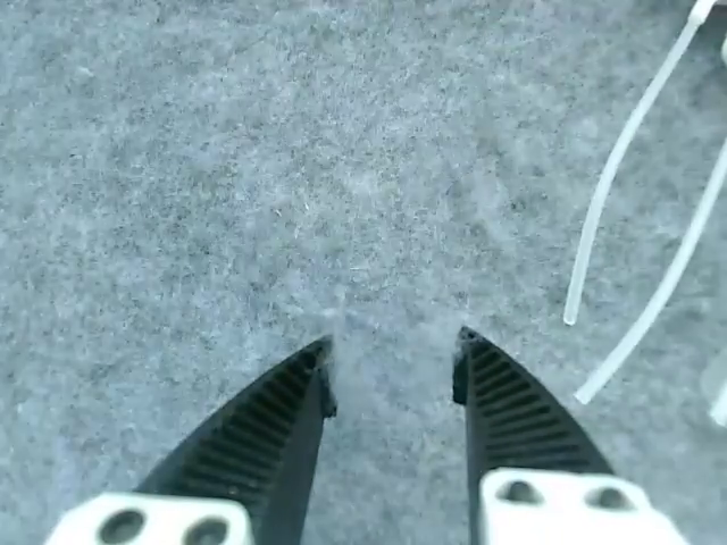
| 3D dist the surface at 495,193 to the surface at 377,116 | 1.8 inches |
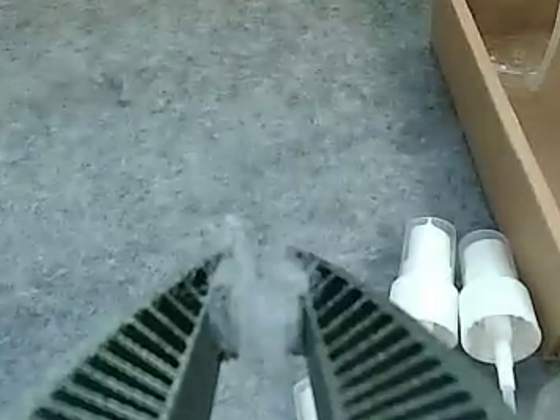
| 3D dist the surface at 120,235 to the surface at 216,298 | 6.0 inches |
